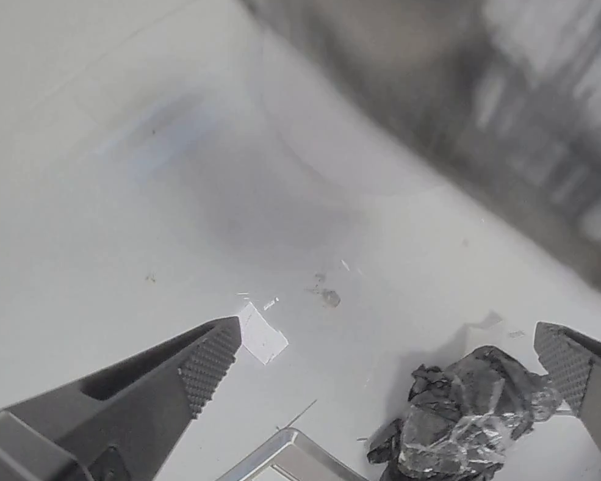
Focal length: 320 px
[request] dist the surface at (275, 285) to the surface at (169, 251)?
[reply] ~8.5cm
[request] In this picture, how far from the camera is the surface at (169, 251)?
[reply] ~24.5cm
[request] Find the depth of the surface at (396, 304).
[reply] ~26.1cm
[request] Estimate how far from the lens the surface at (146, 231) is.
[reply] ~24.4cm
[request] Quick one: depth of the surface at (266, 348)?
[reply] ~25.0cm
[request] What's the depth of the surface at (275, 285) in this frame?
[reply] ~25.3cm
